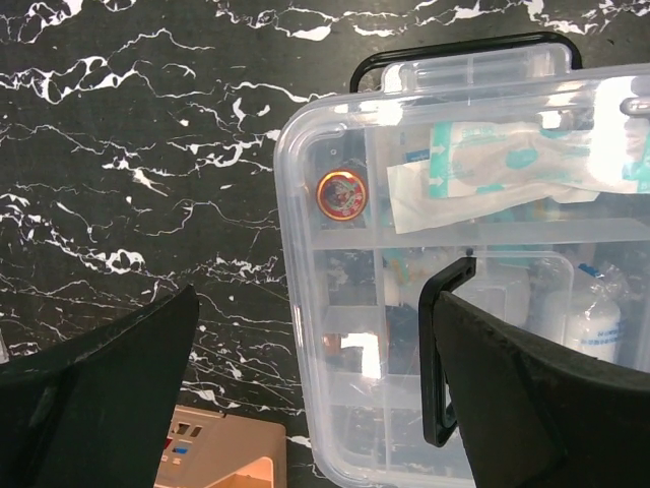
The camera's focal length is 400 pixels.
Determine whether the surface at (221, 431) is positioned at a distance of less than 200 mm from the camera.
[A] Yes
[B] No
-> B
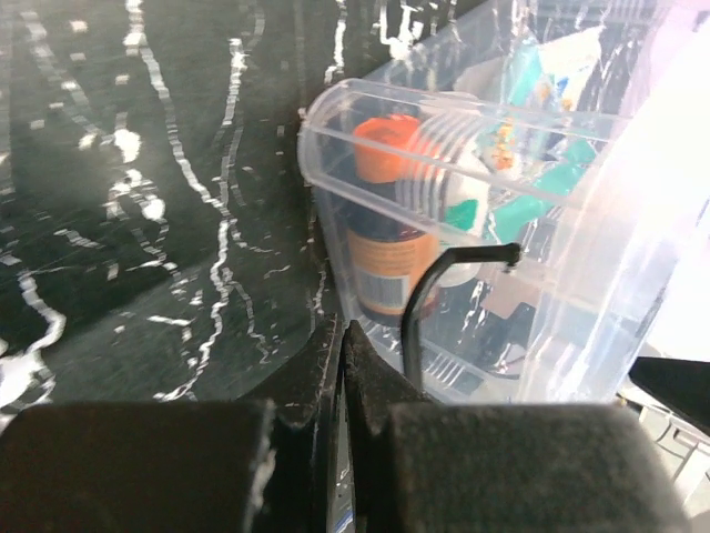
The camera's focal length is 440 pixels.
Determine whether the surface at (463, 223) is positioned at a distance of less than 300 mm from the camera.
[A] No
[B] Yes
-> B
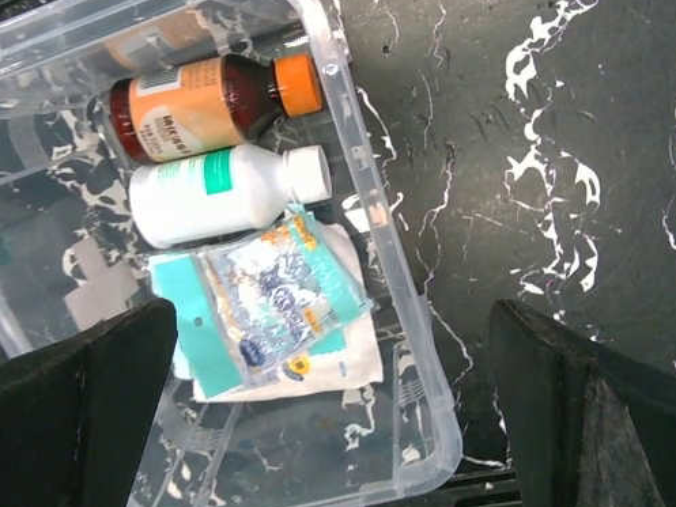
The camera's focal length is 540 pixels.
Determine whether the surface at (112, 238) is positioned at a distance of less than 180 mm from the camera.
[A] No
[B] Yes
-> A
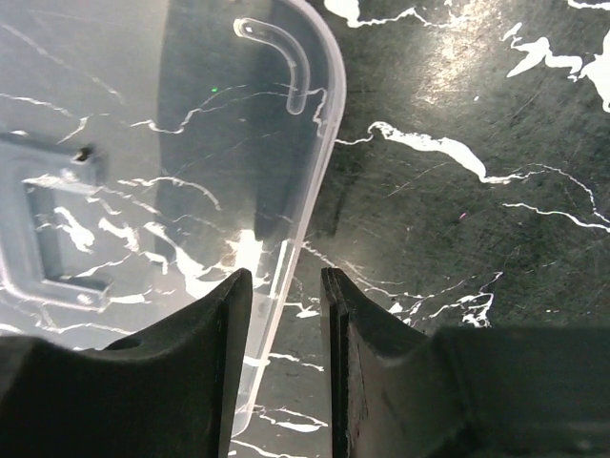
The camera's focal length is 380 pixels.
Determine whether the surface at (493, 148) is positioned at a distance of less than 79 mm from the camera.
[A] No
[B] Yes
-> A
